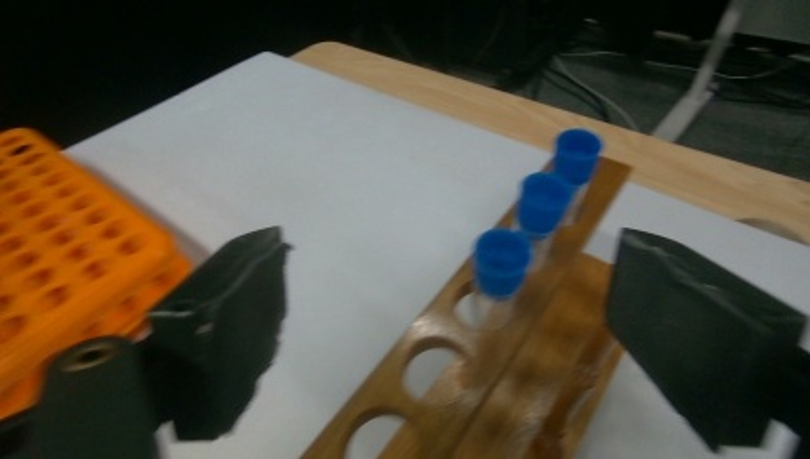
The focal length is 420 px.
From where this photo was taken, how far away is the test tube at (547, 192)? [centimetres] About 13.4 centimetres.
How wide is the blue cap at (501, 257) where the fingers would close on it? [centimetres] About 1.5 centimetres.
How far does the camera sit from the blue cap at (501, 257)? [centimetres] About 11.8 centimetres.
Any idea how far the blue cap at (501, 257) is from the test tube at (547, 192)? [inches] About 1.2 inches.
